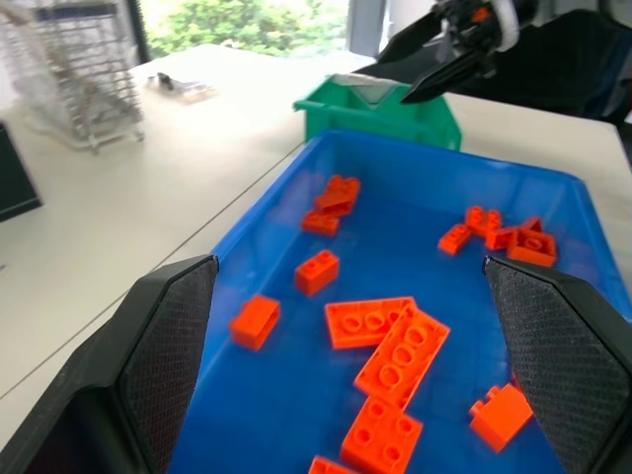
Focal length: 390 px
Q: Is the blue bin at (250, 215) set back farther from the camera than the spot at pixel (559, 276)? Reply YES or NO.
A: YES
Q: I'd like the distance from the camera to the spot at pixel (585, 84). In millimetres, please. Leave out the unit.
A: 846
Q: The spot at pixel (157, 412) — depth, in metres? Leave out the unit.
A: 0.06
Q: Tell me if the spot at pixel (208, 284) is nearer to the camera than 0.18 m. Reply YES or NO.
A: YES
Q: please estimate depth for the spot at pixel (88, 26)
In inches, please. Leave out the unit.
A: 16
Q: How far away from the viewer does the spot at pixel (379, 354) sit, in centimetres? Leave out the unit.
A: 22
